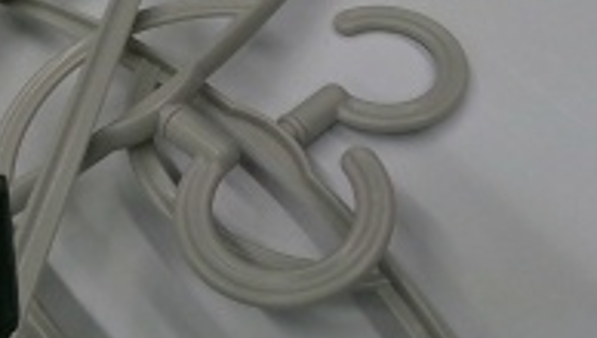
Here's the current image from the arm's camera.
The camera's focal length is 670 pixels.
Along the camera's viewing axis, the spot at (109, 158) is 24.0 cm out.
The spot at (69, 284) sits 21.6 cm from the camera.
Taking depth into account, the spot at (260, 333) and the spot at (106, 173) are 8.0 cm apart.
